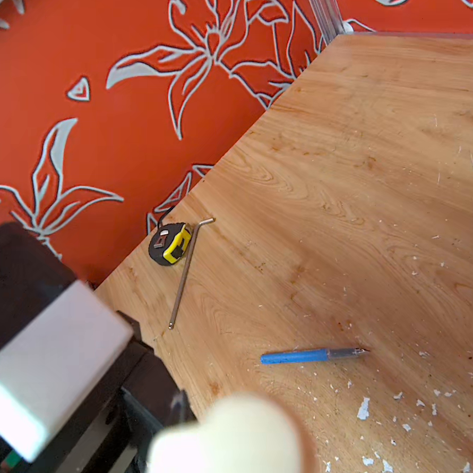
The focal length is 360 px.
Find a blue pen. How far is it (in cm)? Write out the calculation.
Location: (306, 354)
Edges: (260, 359), (367, 352)
Size in the image = √((367 - 260)² + (359 - 352)²) = 107 px
Actual size ≈ 11.7 cm
Depth = focal length × actual size / size in the image = 360 × 11.7 / 107 = 39.4 cm
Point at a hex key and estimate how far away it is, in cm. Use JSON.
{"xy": [185, 274], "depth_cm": 58.0}
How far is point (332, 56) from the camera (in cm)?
72.0
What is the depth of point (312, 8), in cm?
75.7
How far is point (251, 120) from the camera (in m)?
0.789
